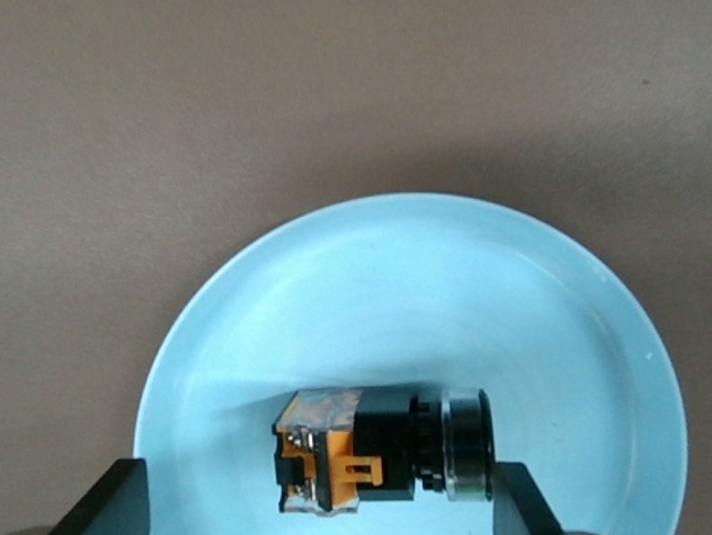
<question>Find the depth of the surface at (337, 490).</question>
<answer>About 17.4 cm from the camera.</answer>
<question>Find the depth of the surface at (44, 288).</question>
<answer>About 20.4 cm from the camera.</answer>
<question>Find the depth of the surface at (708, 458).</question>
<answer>About 21.9 cm from the camera.</answer>
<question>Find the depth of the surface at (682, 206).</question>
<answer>About 20.8 cm from the camera.</answer>
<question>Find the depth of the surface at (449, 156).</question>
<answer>About 20.3 cm from the camera.</answer>
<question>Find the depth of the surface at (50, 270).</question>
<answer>About 20.3 cm from the camera.</answer>
